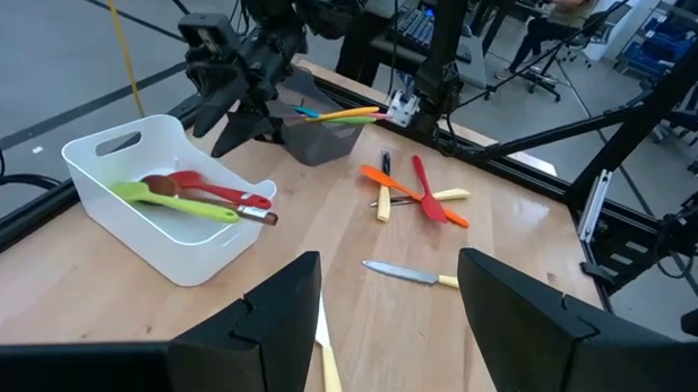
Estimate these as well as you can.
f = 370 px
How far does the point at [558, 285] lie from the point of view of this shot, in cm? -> 57.0
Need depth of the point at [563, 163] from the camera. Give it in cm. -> 282.4
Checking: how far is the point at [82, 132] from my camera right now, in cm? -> 168.6
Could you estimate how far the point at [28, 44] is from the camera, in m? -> 2.054
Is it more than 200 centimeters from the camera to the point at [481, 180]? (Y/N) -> N
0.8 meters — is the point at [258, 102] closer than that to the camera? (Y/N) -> Y
